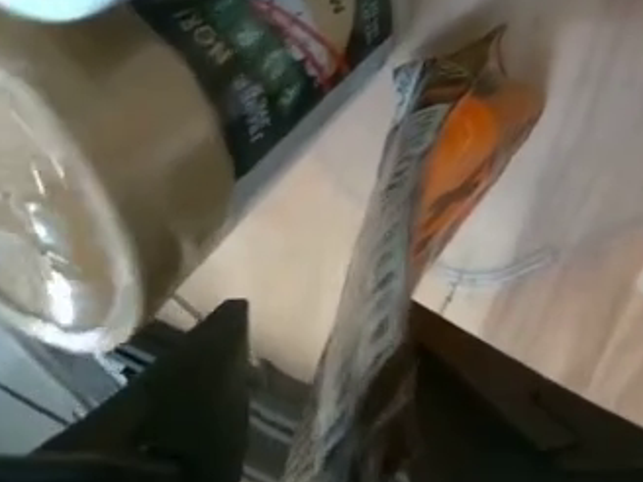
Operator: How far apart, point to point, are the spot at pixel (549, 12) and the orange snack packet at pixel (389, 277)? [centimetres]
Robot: The distance separating the spot at pixel (549, 12) and the orange snack packet at pixel (389, 277) is roughly 10.7 centimetres.
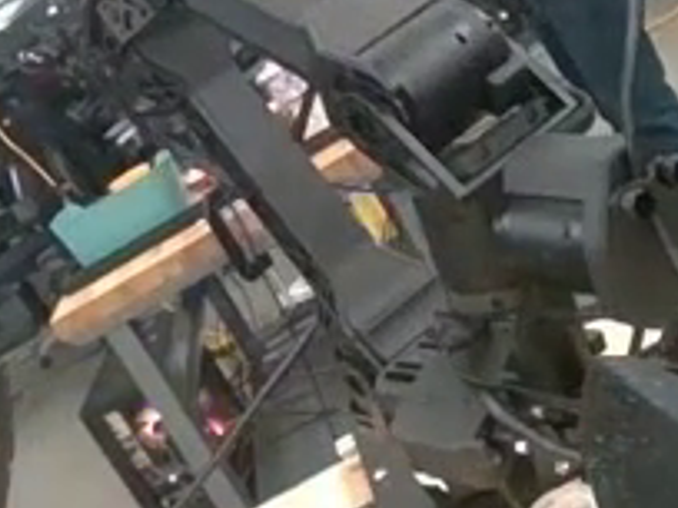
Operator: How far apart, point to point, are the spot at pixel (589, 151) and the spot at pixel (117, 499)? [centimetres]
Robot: The distance separating the spot at pixel (589, 151) and the spot at pixel (117, 499) is roughly 290.9 centimetres.
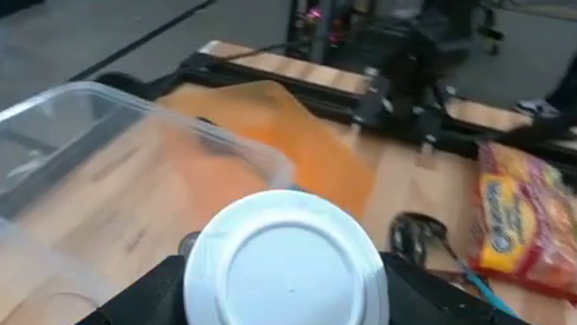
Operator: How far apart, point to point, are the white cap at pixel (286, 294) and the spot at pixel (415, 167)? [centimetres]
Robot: The distance separating the white cap at pixel (286, 294) and the spot at pixel (415, 167) is roughly 57.8 centimetres.
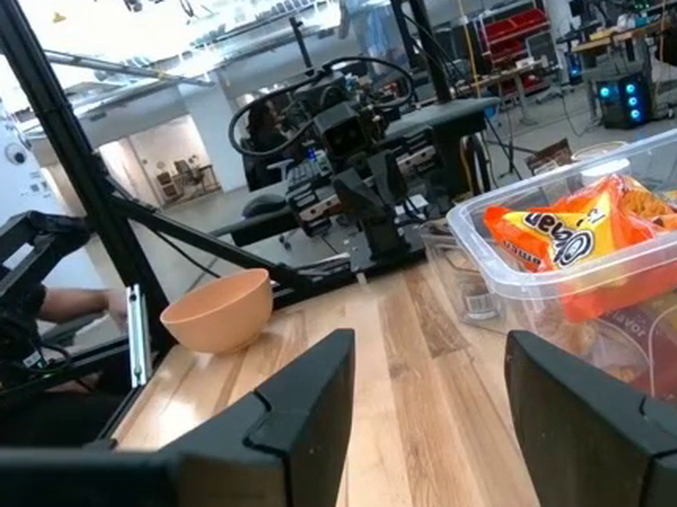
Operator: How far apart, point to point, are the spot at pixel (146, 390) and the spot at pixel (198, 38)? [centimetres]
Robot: The distance separating the spot at pixel (146, 390) and the spot at pixel (198, 38) is roughly 478.7 centimetres.
